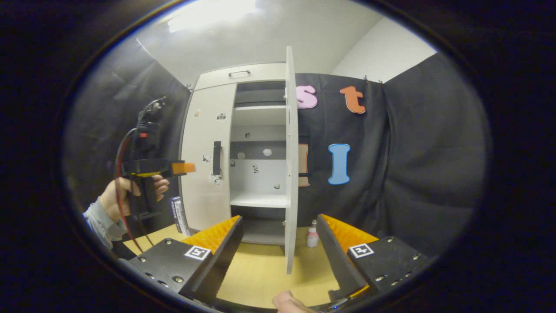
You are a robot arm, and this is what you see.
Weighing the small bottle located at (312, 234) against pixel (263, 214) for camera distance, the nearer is the small bottle located at (312, 234).
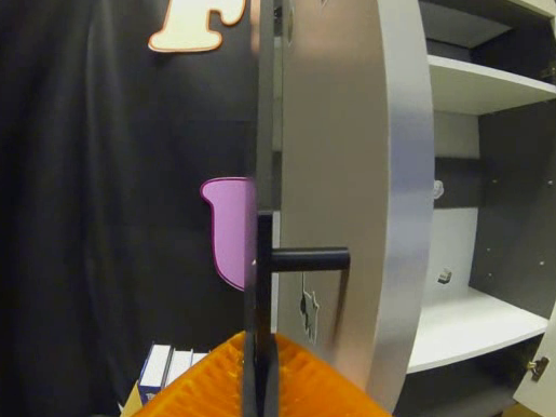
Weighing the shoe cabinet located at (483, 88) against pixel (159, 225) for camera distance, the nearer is the shoe cabinet located at (483, 88).
